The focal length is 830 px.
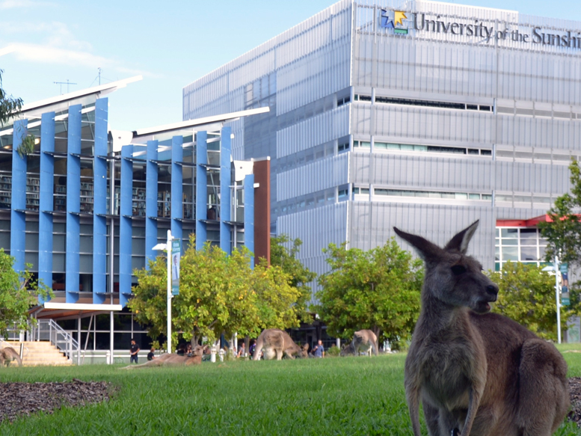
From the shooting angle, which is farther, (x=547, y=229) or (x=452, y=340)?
(x=547, y=229)

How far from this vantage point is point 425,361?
4.27m

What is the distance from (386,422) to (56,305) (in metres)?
47.0

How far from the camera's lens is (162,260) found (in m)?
42.8

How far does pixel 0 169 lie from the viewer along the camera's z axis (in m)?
53.6

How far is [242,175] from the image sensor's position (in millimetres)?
61882

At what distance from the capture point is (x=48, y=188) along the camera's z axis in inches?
2124

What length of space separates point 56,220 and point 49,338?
1002 centimetres

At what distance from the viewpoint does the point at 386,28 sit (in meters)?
79.8

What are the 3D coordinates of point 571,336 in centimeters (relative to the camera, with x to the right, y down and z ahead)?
(2717, 1143, 8068)

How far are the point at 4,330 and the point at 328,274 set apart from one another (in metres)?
22.9

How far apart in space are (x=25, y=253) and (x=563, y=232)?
3997 cm

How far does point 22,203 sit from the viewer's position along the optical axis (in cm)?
5307

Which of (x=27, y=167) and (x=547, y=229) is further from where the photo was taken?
(x=27, y=167)

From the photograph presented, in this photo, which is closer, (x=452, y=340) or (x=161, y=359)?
(x=452, y=340)

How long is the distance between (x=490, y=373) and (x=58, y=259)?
176 ft

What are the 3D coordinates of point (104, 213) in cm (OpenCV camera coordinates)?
(-1271, -31, 5595)

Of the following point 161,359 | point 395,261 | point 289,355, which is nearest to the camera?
point 161,359

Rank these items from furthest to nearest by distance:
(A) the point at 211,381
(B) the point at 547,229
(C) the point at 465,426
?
(B) the point at 547,229 → (A) the point at 211,381 → (C) the point at 465,426

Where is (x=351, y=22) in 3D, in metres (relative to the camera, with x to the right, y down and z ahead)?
(5.80, -18.52, 78.73)

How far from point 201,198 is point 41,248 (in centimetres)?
1234

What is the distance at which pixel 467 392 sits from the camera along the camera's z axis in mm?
4252

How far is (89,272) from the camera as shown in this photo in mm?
56373
